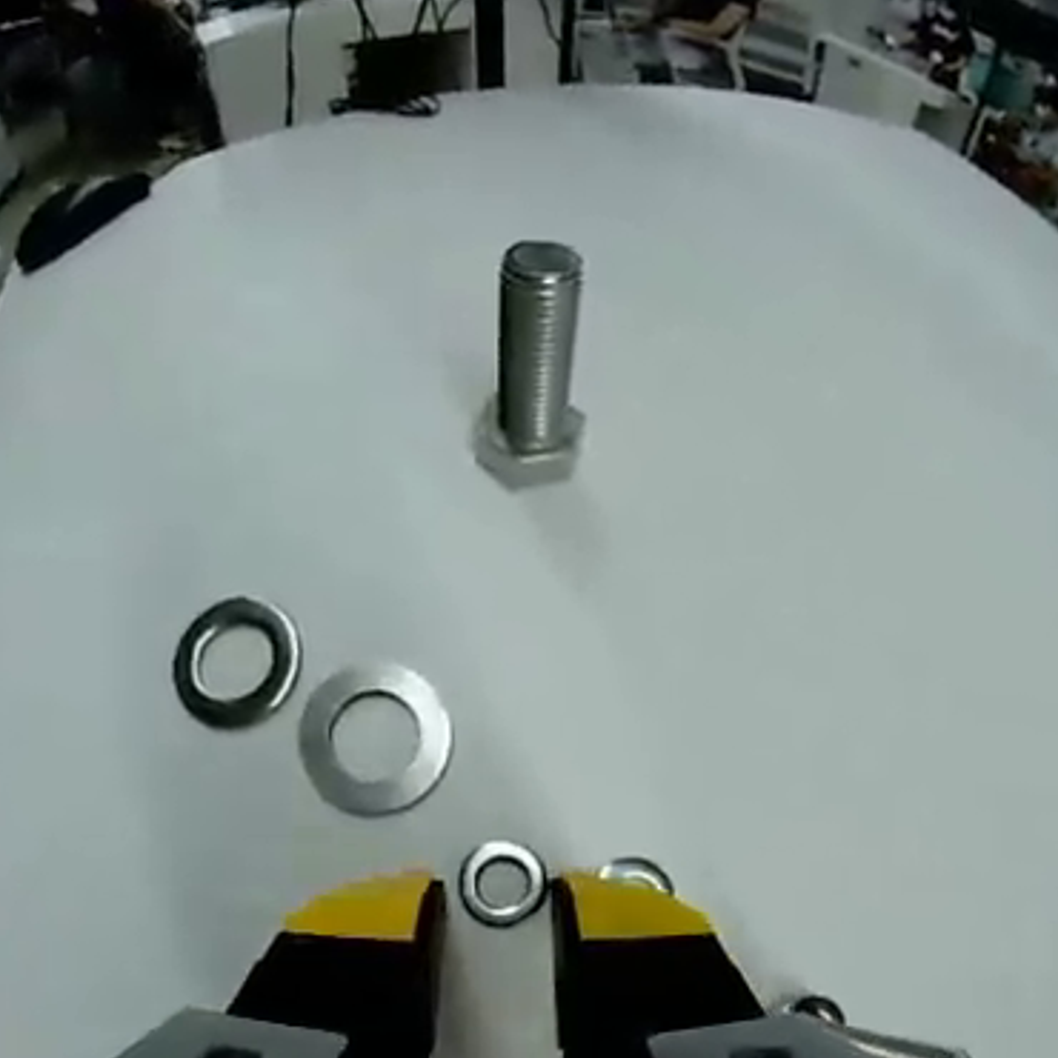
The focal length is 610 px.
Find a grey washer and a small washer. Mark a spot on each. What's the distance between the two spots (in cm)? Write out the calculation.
Grey washer: at (350, 793), depth ~ 13.2 cm
Small washer: at (496, 856), depth ~ 12.5 cm
Gap in the image plane ~ 3.5 cm
Depth gap = 13.2 - 12.5 = 0.7 cm
Distance = sqrt(gap in the image plane**2 + depth gap**2) = sqrt(3.5**2 + 0.7**2) = 3.6 cm
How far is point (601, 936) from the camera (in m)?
0.082
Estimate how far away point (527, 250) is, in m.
0.120
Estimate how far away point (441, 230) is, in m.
0.247
